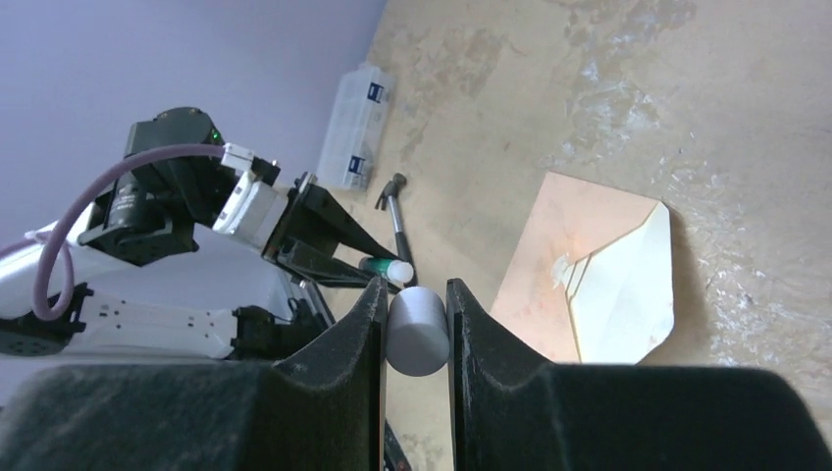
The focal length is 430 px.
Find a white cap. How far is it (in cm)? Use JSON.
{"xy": [417, 324], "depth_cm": 12.3}
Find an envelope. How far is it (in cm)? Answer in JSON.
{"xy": [585, 294], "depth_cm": 35.2}
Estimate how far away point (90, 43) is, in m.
0.66
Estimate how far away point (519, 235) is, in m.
0.42
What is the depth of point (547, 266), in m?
0.39
